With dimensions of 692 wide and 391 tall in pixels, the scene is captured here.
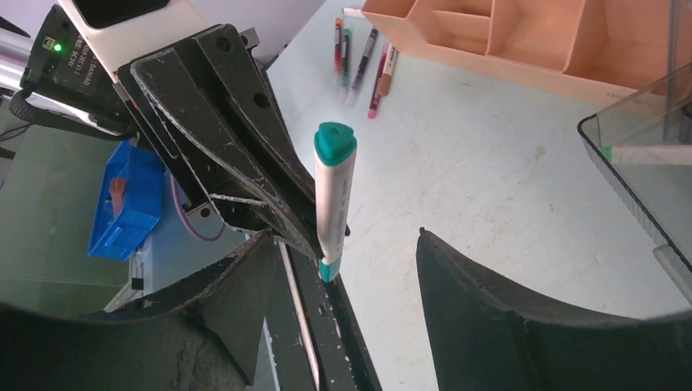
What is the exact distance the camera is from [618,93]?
0.277 meters

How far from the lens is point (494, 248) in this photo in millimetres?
338

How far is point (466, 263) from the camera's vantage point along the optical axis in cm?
10.2

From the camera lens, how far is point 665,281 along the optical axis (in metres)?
0.254

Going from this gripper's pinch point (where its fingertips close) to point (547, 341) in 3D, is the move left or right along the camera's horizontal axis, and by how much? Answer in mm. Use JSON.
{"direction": "right", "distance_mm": 31}

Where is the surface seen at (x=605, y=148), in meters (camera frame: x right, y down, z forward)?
(0.169, -0.031, 0.229)

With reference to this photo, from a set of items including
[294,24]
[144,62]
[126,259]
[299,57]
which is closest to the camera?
[144,62]

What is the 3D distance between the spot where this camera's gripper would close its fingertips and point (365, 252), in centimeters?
29.1

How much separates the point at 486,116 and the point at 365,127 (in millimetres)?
171

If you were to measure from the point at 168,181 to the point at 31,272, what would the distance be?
749 millimetres

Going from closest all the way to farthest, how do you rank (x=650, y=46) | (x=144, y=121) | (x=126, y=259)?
(x=144, y=121) → (x=650, y=46) → (x=126, y=259)

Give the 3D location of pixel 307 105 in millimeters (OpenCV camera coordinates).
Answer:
(-71, -153, 598)

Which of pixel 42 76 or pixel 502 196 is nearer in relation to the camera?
pixel 42 76

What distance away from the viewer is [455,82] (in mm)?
418

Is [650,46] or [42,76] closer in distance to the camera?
[42,76]

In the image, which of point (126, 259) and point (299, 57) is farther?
point (126, 259)

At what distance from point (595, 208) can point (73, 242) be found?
1.570 m

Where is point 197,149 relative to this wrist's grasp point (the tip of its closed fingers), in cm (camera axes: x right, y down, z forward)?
(-7.9, -4.1, 3.6)

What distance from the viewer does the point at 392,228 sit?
1.375 feet

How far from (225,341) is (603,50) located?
0.386 metres

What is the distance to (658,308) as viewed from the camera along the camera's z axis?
252 millimetres

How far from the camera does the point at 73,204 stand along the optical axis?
1.287 metres

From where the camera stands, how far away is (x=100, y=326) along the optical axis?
0.141 ft

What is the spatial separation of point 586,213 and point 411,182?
0.590ft

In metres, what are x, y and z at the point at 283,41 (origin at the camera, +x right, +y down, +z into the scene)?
(-0.144, -0.341, 0.772)

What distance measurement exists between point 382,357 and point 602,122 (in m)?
0.302

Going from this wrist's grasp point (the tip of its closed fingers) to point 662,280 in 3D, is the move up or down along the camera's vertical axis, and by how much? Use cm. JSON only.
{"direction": "down", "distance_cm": 4.6}
